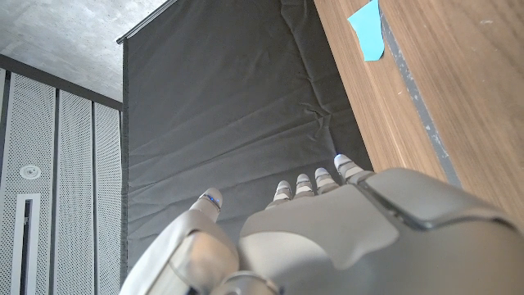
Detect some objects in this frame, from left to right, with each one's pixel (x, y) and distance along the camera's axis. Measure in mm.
- black fabric curtain: [240, 99], 613 mm
- teal paper piece: [366, 22], 295 mm

